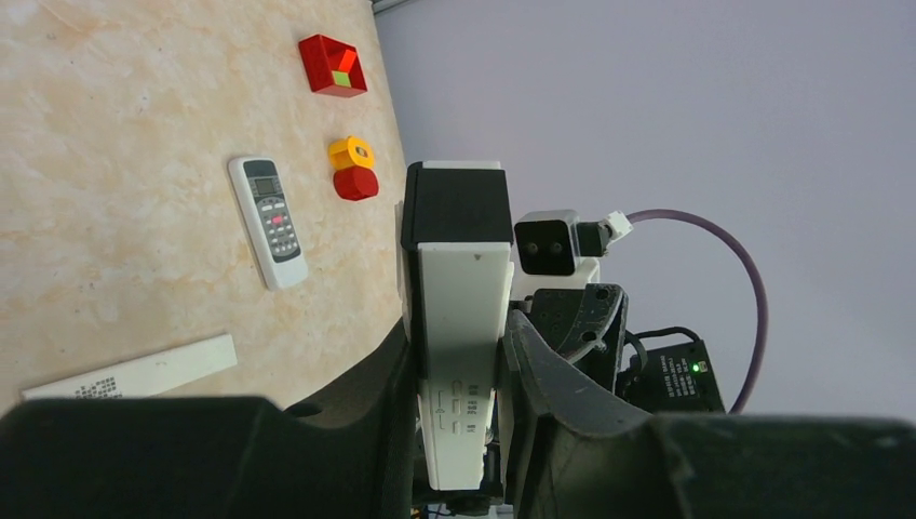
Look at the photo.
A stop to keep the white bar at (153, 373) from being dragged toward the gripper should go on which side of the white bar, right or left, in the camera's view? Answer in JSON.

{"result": "right"}

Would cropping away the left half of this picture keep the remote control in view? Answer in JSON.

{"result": "no"}

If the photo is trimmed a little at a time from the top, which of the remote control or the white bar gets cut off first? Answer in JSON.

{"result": "the remote control"}

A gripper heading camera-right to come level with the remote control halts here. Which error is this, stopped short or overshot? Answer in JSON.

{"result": "overshot"}

